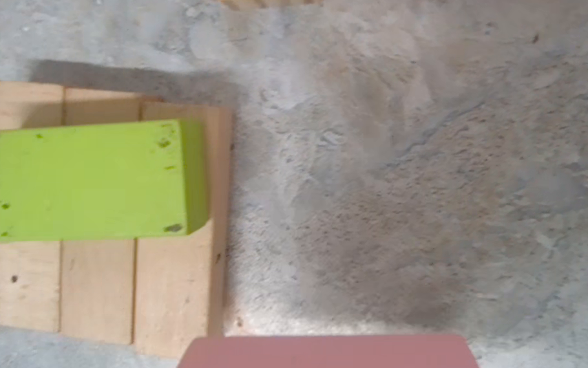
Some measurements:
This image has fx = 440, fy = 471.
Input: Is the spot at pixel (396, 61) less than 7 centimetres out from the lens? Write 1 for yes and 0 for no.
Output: 0
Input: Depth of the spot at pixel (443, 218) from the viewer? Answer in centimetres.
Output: 13.7 centimetres.
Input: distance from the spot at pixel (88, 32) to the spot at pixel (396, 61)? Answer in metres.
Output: 0.104 metres.
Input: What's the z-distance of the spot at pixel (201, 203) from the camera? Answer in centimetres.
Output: 13.0 centimetres.
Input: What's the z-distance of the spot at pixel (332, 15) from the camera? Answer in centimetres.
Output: 13.5 centimetres.
